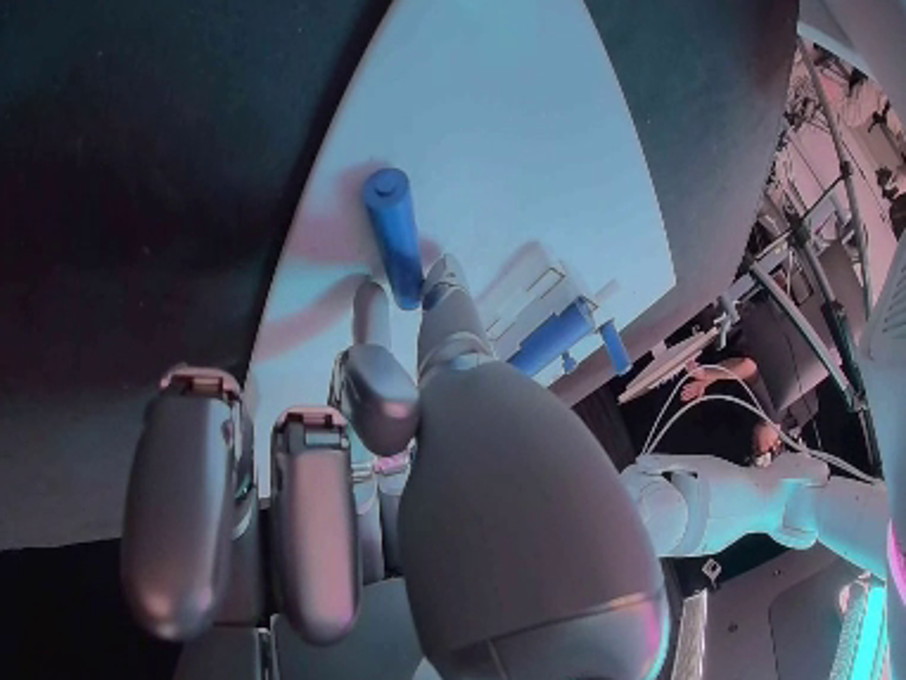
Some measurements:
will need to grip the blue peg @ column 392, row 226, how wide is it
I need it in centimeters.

1.4 cm

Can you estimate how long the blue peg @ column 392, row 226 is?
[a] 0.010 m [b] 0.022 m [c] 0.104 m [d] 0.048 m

[d]

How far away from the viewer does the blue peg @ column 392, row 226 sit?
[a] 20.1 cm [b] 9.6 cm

[b]

